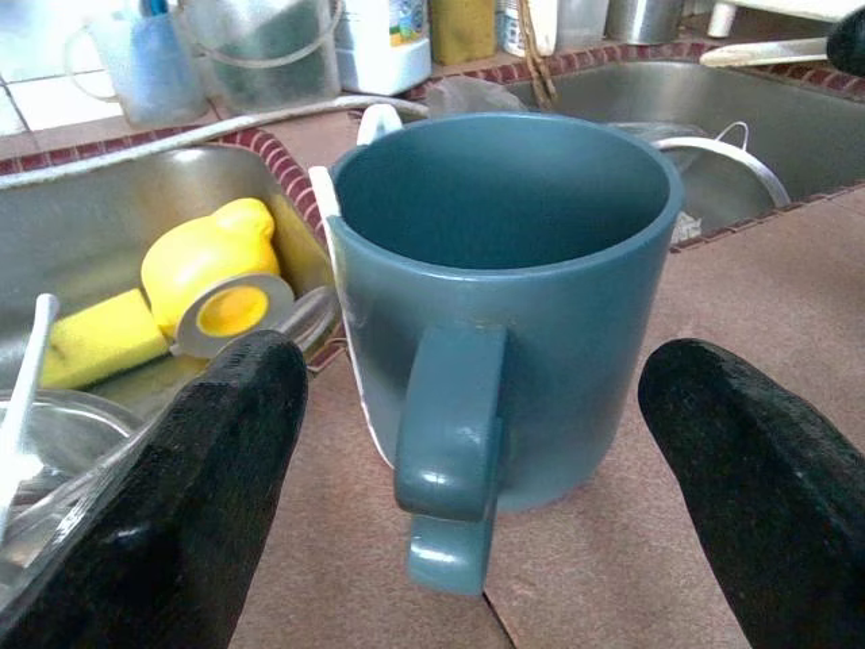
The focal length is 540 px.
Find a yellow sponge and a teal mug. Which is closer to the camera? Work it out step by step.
Yellow sponge: pixel (112, 337), depth ≈ 43.8 cm
Teal mug: pixel (500, 242), depth ≈ 17.7 cm
Comparison: 17.7 < 43.8
Closer to the camera: teal mug
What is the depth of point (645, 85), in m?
0.613
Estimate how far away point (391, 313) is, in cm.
10.8
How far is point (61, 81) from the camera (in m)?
0.451
